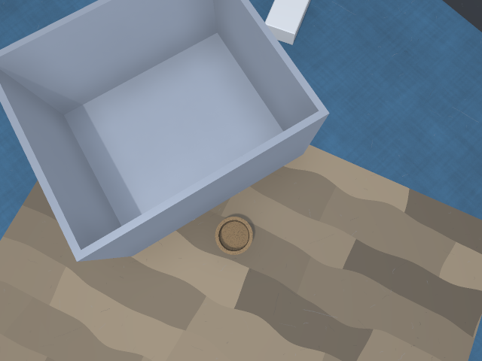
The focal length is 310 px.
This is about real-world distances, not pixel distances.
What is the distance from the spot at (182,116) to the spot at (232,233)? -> ~0.134 meters
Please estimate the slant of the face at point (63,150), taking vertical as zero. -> ~0 deg
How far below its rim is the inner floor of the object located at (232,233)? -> ~0.012 meters
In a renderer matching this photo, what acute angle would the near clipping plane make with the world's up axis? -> ~78 deg
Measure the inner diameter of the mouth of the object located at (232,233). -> ~0.029 meters
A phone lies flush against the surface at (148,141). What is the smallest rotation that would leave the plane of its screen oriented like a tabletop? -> ~0 deg
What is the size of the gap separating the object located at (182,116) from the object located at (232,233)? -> ~0.017 meters
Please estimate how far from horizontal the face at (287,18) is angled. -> ~0 deg
